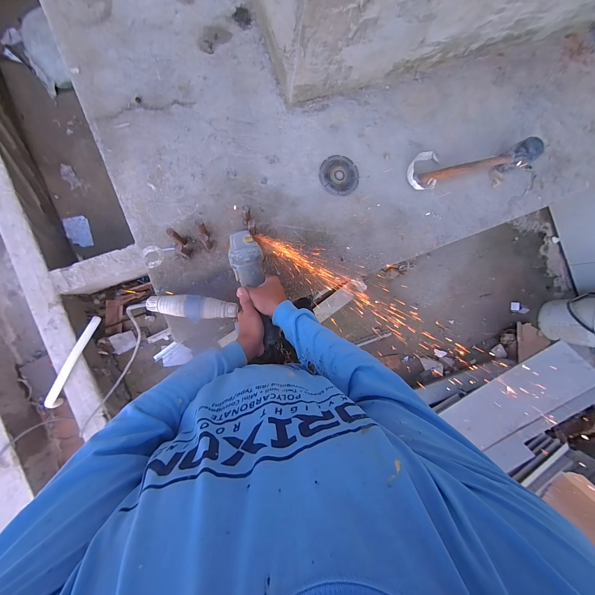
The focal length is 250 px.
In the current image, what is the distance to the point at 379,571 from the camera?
14.6 cm

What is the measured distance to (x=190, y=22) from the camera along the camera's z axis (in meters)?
0.612

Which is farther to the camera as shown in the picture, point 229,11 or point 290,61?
point 229,11

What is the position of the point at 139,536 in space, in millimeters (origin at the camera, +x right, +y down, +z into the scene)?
(-108, 164, 174)

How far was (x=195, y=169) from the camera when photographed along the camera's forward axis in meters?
0.615

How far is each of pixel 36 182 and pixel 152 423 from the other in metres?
1.482

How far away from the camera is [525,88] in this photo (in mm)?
723

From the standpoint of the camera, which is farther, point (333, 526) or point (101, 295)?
point (101, 295)

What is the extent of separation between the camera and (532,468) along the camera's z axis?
1094mm

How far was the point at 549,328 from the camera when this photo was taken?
1376mm

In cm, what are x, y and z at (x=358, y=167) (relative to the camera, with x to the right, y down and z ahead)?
(16.0, -34.2, 66.8)

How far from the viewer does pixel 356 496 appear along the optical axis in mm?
187

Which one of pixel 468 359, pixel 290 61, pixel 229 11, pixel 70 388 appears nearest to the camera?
pixel 290 61

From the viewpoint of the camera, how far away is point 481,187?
702mm

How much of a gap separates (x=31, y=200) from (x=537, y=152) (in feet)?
5.909

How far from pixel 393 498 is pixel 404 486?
1.4 centimetres

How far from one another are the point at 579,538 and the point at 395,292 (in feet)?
4.447

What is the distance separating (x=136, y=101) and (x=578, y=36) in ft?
3.956

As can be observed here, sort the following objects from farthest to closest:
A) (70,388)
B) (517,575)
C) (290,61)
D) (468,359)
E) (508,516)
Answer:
(468,359) > (70,388) > (290,61) > (508,516) > (517,575)

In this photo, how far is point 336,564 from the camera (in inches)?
5.88

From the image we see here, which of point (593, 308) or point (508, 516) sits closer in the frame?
point (508, 516)

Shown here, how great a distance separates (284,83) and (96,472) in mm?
806

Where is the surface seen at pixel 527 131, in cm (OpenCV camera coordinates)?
(64.2, -46.4, 70.9)
